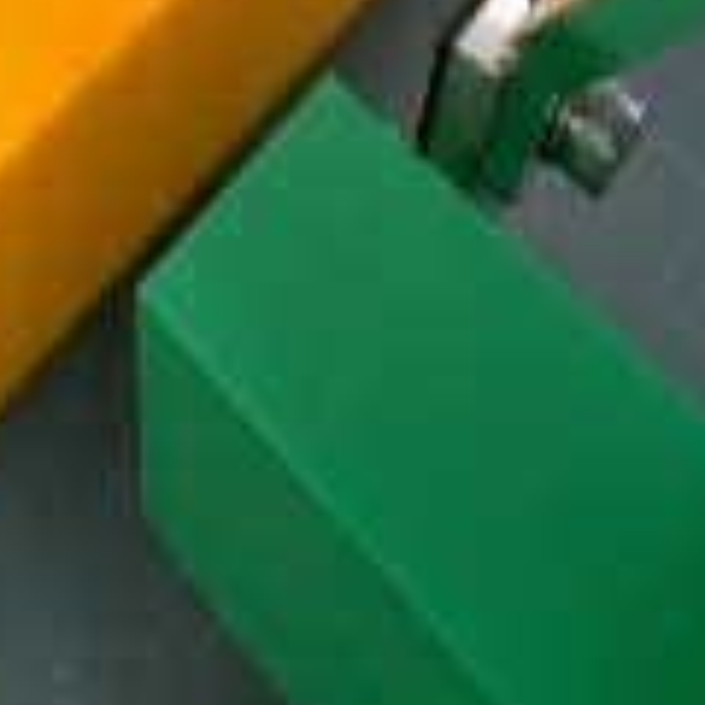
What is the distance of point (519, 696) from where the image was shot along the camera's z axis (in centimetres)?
7.9

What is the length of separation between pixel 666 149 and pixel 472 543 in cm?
10.2

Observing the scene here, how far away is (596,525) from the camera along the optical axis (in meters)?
0.09

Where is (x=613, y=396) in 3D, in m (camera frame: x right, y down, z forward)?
(0.024, 0.003, 0.091)

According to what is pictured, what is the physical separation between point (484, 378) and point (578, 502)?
0.01 meters

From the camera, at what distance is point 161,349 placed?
0.297 feet

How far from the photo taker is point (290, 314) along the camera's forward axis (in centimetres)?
8.9

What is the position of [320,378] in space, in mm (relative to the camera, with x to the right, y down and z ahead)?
(-3, 2, 87)

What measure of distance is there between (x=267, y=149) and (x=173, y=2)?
0.095 ft

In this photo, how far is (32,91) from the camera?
0.10m

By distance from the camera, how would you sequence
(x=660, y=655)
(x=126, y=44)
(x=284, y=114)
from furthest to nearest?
1. (x=284, y=114)
2. (x=126, y=44)
3. (x=660, y=655)

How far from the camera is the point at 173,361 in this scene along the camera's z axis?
90mm

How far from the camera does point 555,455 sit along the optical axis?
88mm

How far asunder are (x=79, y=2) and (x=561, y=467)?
0.07 m

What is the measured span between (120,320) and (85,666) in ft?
0.13

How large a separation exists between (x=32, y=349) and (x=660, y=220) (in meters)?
0.10

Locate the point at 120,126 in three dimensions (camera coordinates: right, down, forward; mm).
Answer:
(-31, -22, 118)

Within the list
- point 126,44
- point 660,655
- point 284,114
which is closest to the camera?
point 660,655

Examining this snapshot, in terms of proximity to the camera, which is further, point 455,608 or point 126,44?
point 126,44

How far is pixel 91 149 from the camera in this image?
114 mm

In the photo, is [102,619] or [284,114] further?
[284,114]

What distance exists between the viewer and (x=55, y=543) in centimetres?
12.2
